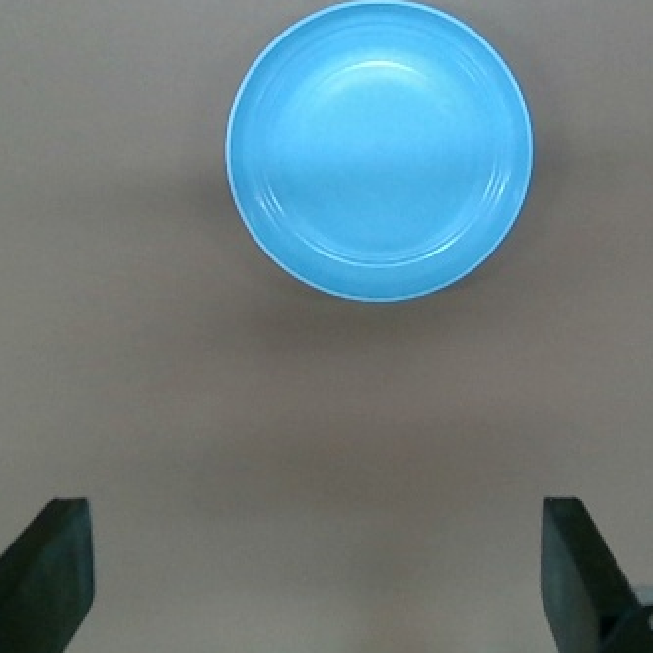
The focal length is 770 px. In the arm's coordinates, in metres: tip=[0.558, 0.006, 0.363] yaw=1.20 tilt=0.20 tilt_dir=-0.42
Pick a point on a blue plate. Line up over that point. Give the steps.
Blue plate: pixel (377, 150)
Where the gripper would land: (356, 165)
Error right in the image ≈ 0.015 m
Error up in the image ≈ 0.009 m
Image right, in the arm's axes = (cos(yaw), sin(yaw)) = (cos(1.20), sin(1.20)) = (0.362, 0.932)
Image up, in the arm's axes = (-sin(yaw), cos(yaw)) = (-0.932, 0.362)
Move = error right * image right + error up * image up = 0.015 * (0.362, 0.932) + 0.009 * (-0.932, 0.362) = (-0.003, 0.017) m
New position = tip + move = (0.558, 0.006) + (-0.003, 0.017) = (0.555, 0.023) m
Length of the move = sqrt((-0.003)^2 + 0.017^2) = 0.017 m
Lined up before moving (within 0.02 m)? 0.017 < 0.02, so yes
